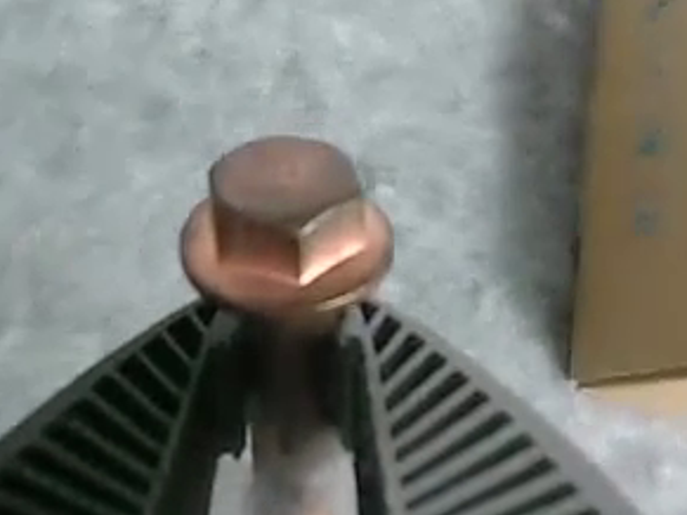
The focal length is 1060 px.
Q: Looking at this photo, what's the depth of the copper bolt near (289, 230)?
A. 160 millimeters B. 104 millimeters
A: B
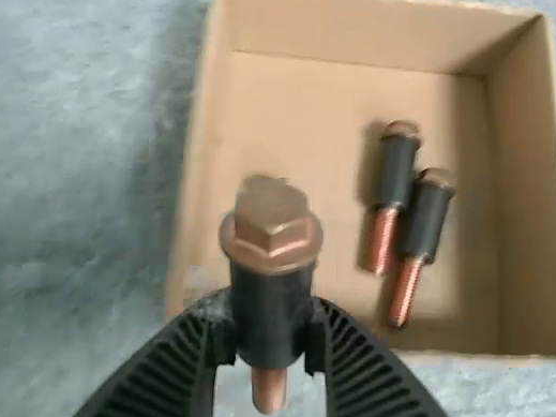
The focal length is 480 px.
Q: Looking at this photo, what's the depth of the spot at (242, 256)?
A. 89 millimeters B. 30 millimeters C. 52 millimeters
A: A
